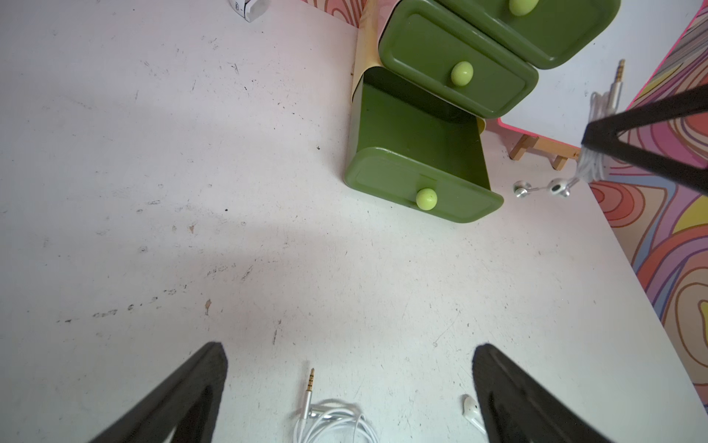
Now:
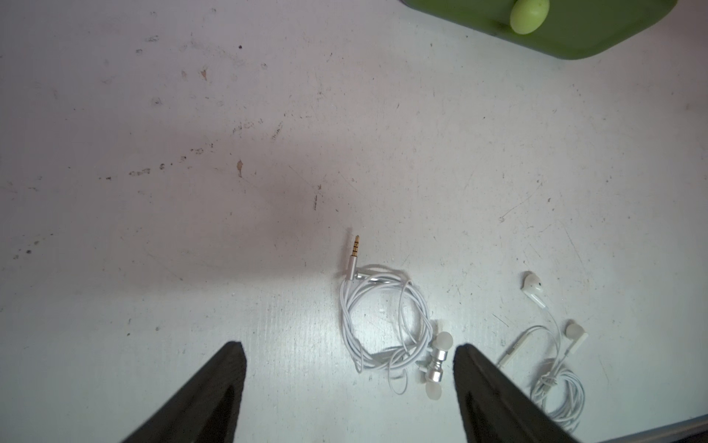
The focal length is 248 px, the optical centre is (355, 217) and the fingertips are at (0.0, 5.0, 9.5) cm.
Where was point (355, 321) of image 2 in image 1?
out of view
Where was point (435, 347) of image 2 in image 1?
out of view
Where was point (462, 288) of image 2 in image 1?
[411, 419]
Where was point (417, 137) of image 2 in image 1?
[361, 276]
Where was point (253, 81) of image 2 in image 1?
[232, 234]
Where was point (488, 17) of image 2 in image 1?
[403, 197]
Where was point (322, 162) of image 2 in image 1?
[283, 299]
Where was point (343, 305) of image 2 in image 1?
out of view
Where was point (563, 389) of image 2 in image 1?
out of view
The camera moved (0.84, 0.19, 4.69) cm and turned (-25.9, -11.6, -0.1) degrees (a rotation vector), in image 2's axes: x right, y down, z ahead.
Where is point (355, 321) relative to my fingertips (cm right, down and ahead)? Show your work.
Same point in image 1: out of view, so can't triangulate
Estimated depth ~ 18.8 cm
Right of the camera ~ 0.0 cm
Down from the camera ~ 7.4 cm
From the fingertips = (right, down, depth) - fingertips = (0.0, 7.4, 18.8) - (0.0, 5.0, 9.5) = (0.0, 2.4, 9.3) cm
Between the fingers? no
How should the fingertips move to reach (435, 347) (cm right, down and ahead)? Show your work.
Same point in image 1: out of view, so can't triangulate
Estimated depth ~ 19.5 cm
Right of the camera ~ 6.3 cm
Down from the camera ~ 9.6 cm
From the fingertips = (right, down, depth) - fingertips = (6.3, 9.6, 19.5) - (0.0, 5.0, 9.5) = (6.3, 4.6, 10.0) cm
Between the fingers? no
